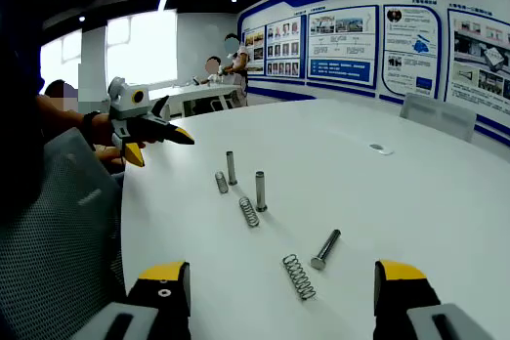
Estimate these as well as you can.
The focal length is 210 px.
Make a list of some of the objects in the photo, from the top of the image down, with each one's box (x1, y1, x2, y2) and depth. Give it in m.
blue white wall poster: [382, 6, 440, 98], 1.494 m
blue white wall poster: [307, 6, 377, 86], 2.222 m
blue white wall poster: [266, 17, 302, 77], 3.045 m
blue white wall poster: [245, 26, 265, 74], 3.668 m
white desk: [149, 83, 236, 110], 1.936 m
gray mesh chair: [400, 94, 476, 142], 0.791 m
metal pin: [227, 151, 237, 186], 0.345 m
metal pin: [256, 171, 268, 212], 0.282 m
metal spring: [215, 171, 229, 193], 0.329 m
metal spring: [239, 196, 259, 227], 0.280 m
metal pin: [311, 230, 341, 271], 0.196 m
metal spring: [282, 254, 316, 301], 0.170 m

